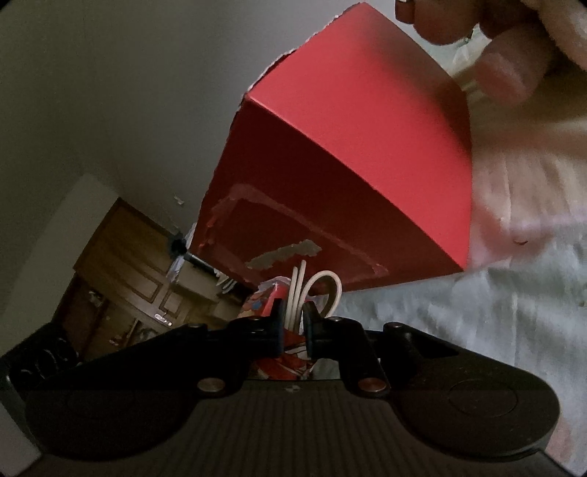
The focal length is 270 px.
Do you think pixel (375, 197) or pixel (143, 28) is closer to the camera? pixel (375, 197)
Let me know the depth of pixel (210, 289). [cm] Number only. 124.1
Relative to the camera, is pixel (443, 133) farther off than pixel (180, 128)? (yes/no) no
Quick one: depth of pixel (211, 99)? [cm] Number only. 88.3
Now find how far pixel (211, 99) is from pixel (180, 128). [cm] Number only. 29.6
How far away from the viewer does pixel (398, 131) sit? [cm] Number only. 12.4
